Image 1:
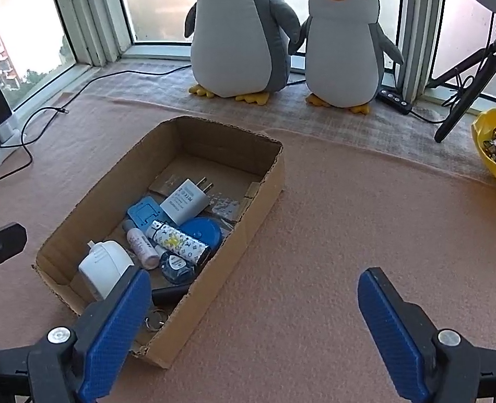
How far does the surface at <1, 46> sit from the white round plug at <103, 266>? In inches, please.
24.3 inches

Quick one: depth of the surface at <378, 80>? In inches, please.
17.3 inches

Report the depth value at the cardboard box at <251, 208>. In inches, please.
12.0 inches

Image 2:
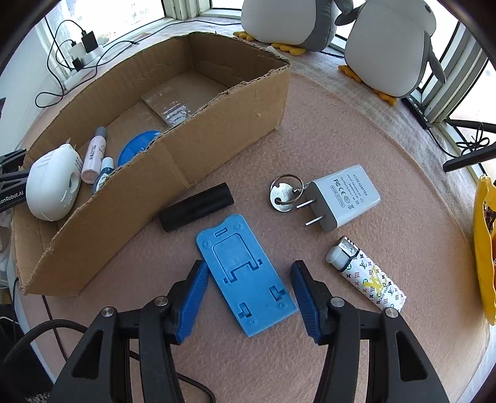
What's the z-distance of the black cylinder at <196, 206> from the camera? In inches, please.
4.9 inches

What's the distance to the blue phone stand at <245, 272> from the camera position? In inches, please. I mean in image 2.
4.6 inches

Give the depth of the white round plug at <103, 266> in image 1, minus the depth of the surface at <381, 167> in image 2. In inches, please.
4.7 inches

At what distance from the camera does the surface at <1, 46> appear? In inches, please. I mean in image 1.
19.5 inches

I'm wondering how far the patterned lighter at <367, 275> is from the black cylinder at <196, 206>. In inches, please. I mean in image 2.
5.0 inches

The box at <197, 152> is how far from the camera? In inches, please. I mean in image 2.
4.3 inches

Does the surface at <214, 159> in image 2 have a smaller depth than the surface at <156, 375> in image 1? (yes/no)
Yes

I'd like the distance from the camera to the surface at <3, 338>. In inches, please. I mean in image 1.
11.0 inches

